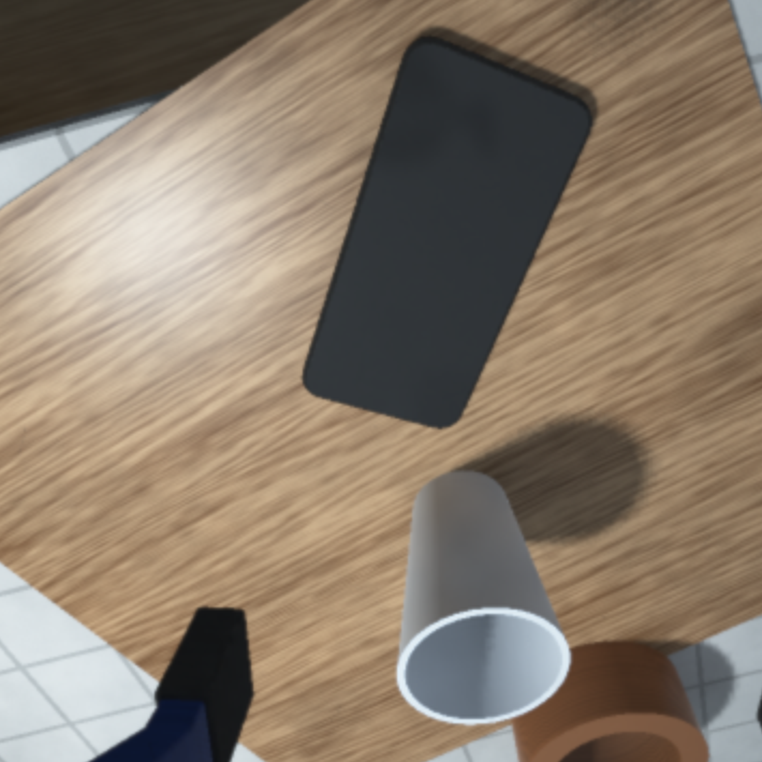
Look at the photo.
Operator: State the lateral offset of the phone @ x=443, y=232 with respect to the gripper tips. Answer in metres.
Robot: 0.019 metres left
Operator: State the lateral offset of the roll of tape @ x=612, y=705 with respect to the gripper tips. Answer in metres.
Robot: 0.069 metres right
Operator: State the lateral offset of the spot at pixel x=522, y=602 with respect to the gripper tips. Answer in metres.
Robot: 0.012 metres right
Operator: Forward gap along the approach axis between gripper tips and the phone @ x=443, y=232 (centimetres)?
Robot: 19.0 centimetres
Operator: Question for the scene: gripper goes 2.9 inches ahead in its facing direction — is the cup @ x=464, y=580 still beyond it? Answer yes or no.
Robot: yes
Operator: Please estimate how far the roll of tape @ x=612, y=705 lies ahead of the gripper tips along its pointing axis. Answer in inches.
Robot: 7.8 inches
